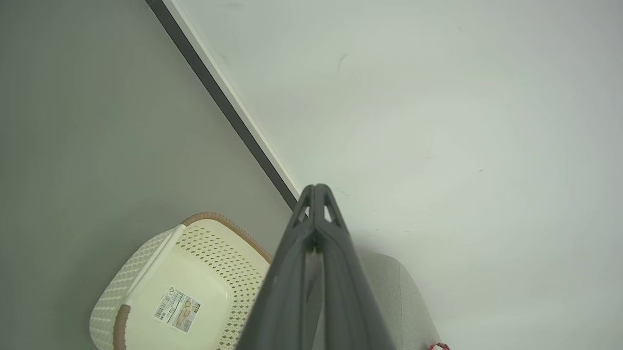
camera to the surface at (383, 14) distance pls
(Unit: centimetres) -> About 45.9 cm
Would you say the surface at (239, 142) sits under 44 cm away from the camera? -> No
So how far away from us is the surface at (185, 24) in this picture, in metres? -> About 0.519 m
